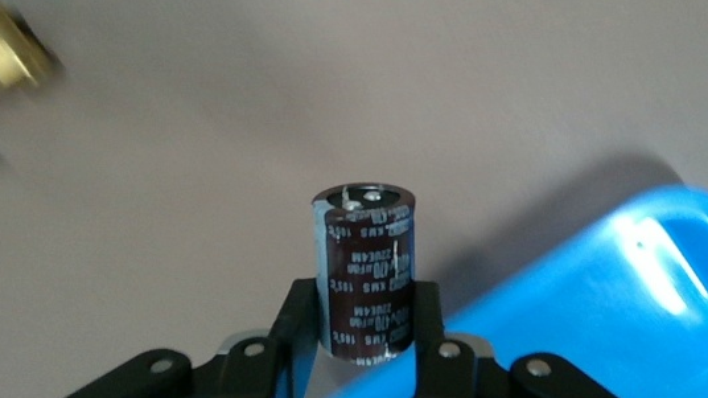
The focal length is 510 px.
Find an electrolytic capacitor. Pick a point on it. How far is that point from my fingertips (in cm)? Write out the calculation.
Where the fingertips would meet: pixel (364, 328), depth ≈ 16.4 cm
Electrolytic capacitor: pixel (365, 269), depth ≈ 14.2 cm
Forward = object depth - fingertip depth = 14.2 - 16.4 = -2.2 cm
Right of the fingertips ≈ 0.2 cm
Down from the fingertips ≈ -2.5 cm
Distance = √(forward² + right² + down²) = √((-2.2)² + 0.2² + (-2.5)²) = 3.3 cm
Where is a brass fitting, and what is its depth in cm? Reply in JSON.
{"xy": [4, 57], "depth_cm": 23.2}
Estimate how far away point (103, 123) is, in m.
0.263
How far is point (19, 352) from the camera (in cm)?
29.0
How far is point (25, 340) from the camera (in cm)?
28.8
